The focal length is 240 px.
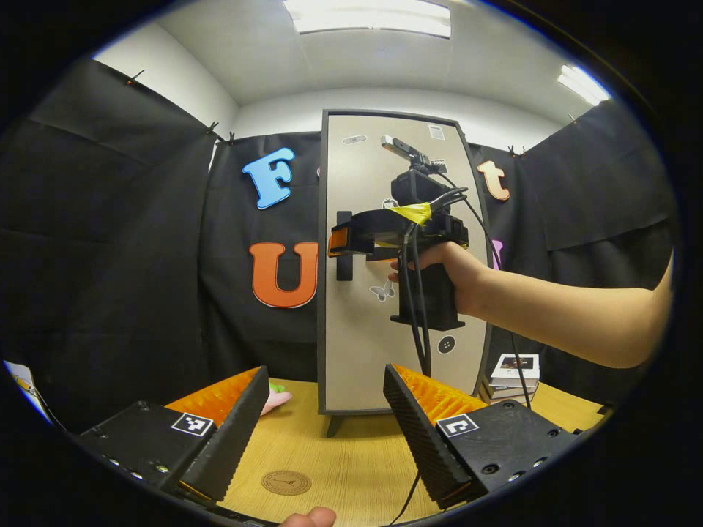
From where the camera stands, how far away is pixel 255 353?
842 mm

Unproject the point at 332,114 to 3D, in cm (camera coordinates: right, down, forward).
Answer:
(-4.0, -44.3, 49.7)

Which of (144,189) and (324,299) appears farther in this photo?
(144,189)

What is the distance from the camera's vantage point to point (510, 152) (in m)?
1.01

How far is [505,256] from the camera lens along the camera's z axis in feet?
3.13

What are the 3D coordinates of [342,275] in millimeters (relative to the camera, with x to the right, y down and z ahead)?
(-17, 26, 440)

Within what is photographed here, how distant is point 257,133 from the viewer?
1392 millimetres

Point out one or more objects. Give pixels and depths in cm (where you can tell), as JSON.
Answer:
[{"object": "black vertical door handle", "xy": [344, 271], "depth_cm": 44.1}, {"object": "round brown coaster", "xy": [286, 482]}, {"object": "wooden tabletop", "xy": [336, 446]}]

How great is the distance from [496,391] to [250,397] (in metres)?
0.68

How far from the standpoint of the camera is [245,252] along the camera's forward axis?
2.932ft

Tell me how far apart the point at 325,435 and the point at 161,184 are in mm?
1112

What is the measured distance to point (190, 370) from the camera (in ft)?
2.31

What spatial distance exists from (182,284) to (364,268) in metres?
0.75

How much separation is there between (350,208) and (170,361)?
0.91 m

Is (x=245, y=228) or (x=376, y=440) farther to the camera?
(x=245, y=228)

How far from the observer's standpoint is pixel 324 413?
1.354 feet

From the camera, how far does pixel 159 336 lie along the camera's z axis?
61.4 centimetres

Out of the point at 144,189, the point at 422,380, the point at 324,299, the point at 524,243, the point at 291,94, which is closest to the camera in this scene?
the point at 422,380
